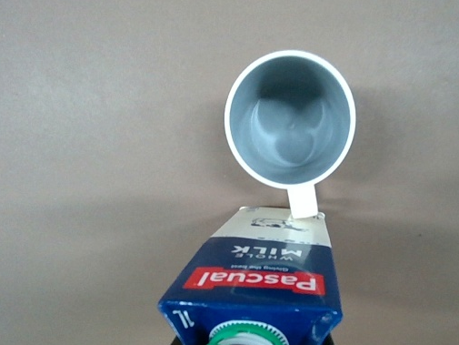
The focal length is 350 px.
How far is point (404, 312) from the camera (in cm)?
34.7
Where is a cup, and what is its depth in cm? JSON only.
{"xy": [290, 112], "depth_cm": 30.5}
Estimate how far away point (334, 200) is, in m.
0.32
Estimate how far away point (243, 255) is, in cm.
17.0
